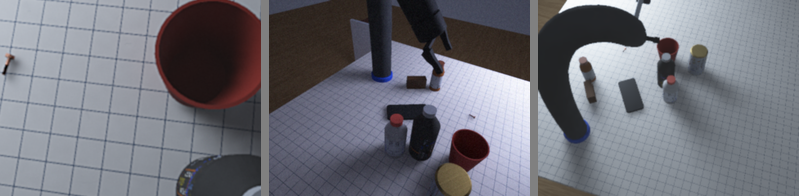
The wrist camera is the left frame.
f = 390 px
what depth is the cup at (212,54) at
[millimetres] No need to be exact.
Around 382 mm.

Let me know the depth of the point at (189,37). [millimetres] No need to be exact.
It's roughly 359 mm from the lens.

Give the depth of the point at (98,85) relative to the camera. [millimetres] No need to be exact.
383 mm.

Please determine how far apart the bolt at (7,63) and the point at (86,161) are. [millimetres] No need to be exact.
About 124 mm, straight-line.

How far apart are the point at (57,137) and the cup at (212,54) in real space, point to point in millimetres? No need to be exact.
That's roughly 171 mm.

